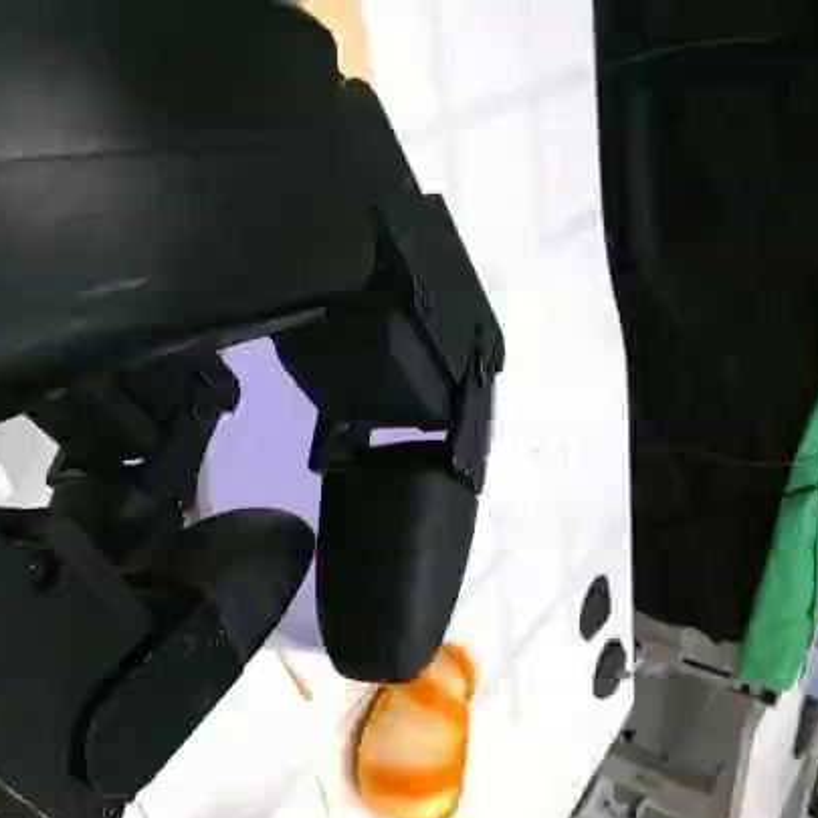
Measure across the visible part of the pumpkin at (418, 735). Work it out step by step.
True size ≈ 6.1 cm
Edge pixels: (354, 729), (468, 740)
Size in the image = sqrt((468 - 354)^2 + (740 - 729)^2) = 115 px
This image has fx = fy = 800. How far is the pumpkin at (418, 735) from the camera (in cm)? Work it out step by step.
Depth = focal length * true size / size in the image = 800 * 6.1 / 115 = 42.4 cm
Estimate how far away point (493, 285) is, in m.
0.456
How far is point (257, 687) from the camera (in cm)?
35.4
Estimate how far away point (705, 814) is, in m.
1.287
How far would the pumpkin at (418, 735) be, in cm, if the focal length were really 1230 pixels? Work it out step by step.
Depth = focal length * true size / size in the image = 1230 * 6.1 / 115 = 65.2 cm
